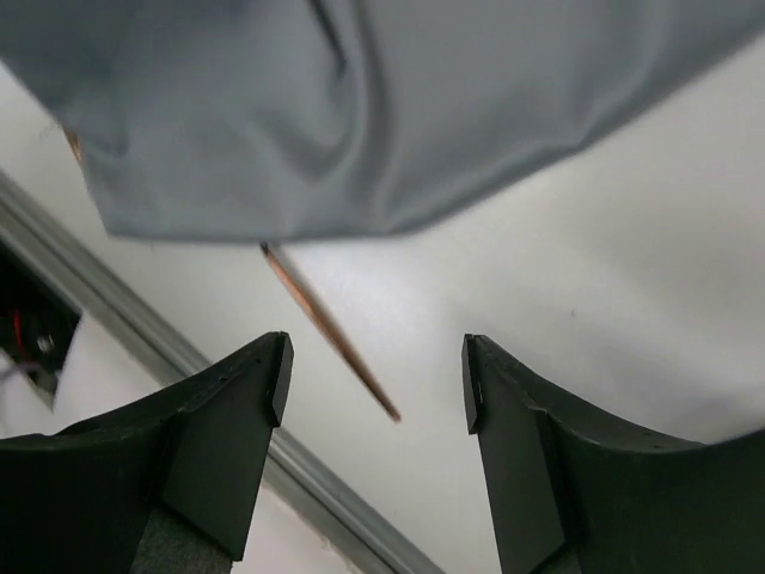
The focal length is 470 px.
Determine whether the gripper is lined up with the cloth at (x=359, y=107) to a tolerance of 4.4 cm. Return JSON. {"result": true}
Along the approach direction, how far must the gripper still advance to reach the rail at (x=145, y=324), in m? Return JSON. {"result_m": 0.138}
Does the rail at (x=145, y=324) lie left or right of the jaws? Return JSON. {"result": "left"}
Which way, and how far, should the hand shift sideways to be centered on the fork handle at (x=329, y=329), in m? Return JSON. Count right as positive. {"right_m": -0.038}
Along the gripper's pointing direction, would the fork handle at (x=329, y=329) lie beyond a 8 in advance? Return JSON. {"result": false}
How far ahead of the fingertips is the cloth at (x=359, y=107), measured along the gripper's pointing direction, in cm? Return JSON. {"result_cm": 17.3}
